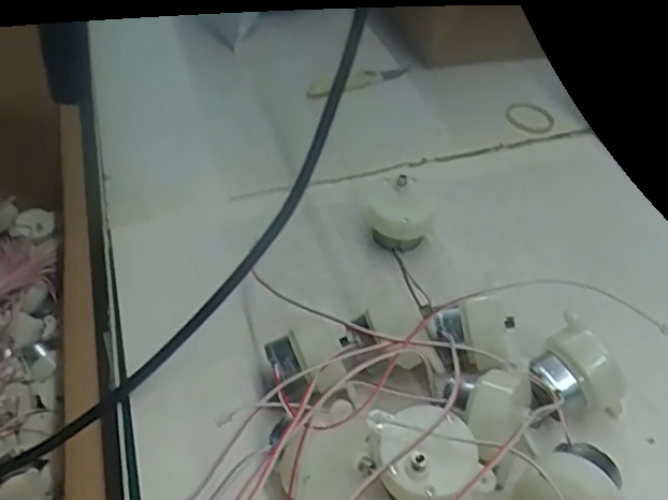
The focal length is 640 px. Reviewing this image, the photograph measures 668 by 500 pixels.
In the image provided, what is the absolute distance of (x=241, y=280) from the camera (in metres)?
0.255

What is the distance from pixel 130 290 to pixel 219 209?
0.071 m

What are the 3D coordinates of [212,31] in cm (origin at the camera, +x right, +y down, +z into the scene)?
(-9.9, -17.8, 52.2)

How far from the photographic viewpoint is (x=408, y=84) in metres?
0.421

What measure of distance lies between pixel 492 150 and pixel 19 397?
1.191 ft

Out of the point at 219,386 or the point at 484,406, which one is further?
the point at 219,386

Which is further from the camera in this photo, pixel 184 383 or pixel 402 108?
pixel 402 108

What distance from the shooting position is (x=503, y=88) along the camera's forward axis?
41.4 centimetres

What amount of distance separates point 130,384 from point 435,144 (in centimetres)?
21.8

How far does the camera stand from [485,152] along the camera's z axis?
0.366 m

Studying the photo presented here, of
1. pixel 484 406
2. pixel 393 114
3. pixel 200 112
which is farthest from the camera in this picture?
pixel 200 112

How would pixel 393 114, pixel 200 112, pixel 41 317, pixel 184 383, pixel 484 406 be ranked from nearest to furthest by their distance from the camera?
pixel 484 406
pixel 184 383
pixel 393 114
pixel 200 112
pixel 41 317

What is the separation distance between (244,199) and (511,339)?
0.159 meters

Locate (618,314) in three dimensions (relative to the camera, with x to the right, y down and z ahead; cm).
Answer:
(12.4, 2.8, 28.1)

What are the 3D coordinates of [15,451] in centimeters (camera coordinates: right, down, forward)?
(-21.8, 13.8, 44.0)

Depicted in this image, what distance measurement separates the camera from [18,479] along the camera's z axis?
1.397 ft

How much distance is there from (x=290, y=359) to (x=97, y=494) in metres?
0.106

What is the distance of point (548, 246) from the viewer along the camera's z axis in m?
0.316

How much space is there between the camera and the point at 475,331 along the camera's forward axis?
0.247 meters

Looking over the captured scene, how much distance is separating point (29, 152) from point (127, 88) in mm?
346

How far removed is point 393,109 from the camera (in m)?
0.402

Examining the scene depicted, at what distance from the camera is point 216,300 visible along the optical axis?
25.4cm

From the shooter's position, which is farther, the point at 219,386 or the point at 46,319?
the point at 46,319
